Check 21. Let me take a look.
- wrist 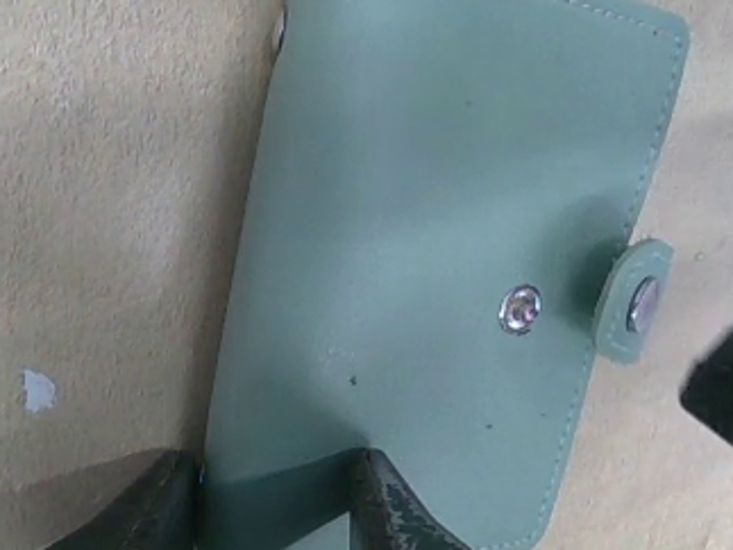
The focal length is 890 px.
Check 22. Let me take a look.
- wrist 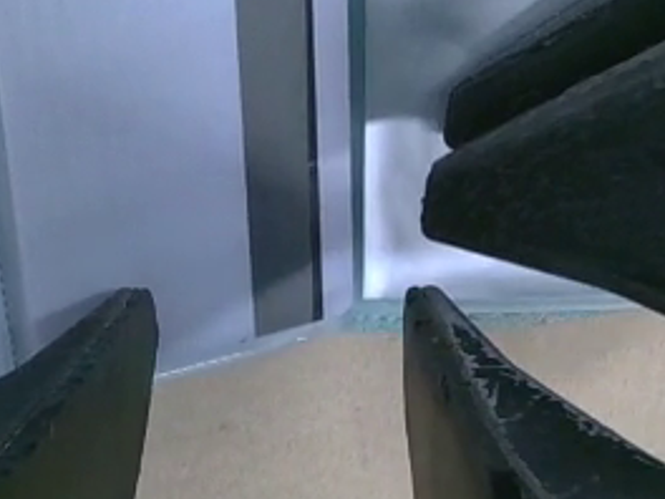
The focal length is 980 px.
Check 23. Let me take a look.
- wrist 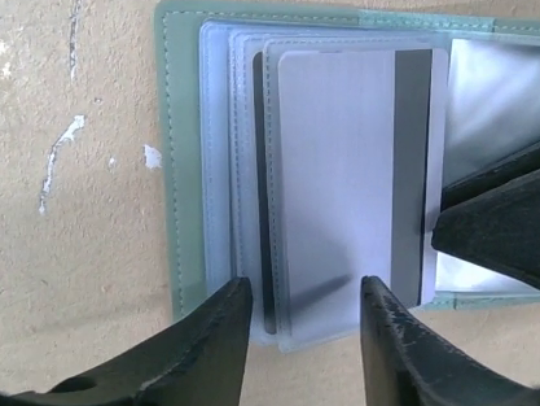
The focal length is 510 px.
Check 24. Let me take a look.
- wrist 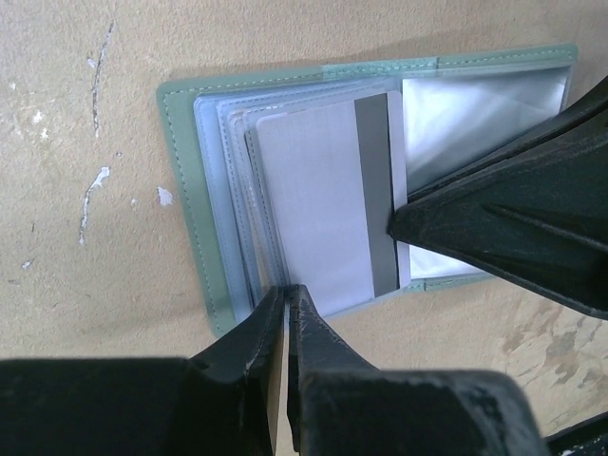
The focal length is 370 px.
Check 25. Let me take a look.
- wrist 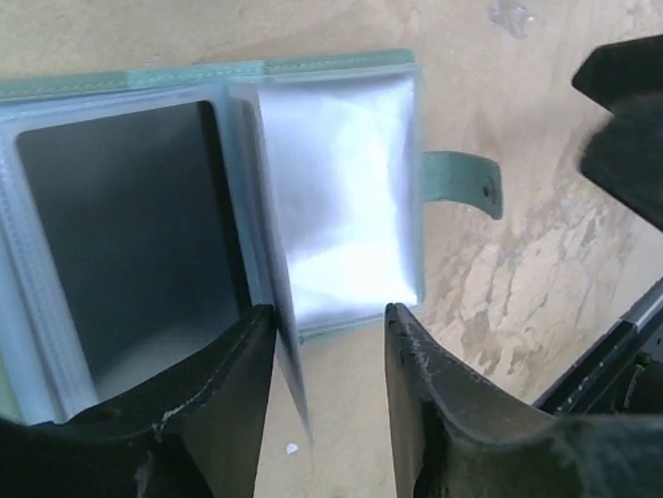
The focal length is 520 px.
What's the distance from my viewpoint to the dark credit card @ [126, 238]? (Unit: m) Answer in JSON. {"result_m": 0.146}
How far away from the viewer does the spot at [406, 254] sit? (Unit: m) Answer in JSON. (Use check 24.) {"result_m": 0.161}
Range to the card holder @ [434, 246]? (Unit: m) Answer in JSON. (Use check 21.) {"result_m": 0.138}
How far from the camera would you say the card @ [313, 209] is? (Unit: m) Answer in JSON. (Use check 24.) {"result_m": 0.142}
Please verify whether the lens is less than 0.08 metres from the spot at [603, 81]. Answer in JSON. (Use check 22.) {"result": false}
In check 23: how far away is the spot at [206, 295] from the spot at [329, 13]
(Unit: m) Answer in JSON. {"result_m": 0.096}
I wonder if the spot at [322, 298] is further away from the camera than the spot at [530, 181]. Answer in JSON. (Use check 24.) {"result": true}
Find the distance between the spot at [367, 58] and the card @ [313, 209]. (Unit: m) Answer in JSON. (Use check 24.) {"result_m": 0.062}
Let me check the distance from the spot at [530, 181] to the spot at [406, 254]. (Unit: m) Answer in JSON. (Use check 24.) {"result_m": 0.057}
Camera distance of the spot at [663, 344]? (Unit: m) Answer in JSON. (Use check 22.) {"result_m": 0.228}
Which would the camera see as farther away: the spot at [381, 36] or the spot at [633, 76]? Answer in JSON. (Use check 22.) {"result": "spot at [381, 36]"}
